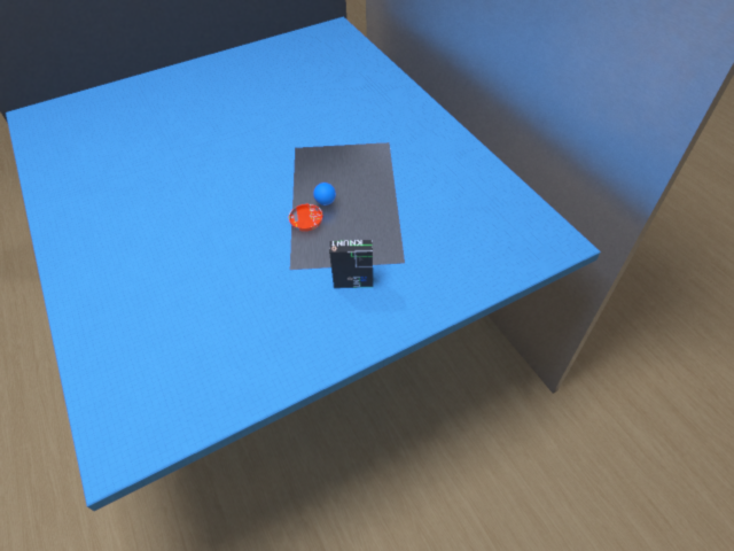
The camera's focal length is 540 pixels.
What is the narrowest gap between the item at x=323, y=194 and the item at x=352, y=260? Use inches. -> 7 inches
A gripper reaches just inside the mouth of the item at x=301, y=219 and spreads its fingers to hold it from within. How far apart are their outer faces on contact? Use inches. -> 3 inches
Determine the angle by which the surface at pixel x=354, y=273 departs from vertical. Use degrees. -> 0 degrees
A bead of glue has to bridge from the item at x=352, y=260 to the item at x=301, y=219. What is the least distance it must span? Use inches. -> 5 inches
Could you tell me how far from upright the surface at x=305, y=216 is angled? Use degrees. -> 90 degrees
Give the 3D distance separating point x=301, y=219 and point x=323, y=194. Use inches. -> 3 inches
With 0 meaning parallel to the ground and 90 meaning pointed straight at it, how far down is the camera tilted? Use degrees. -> 52 degrees
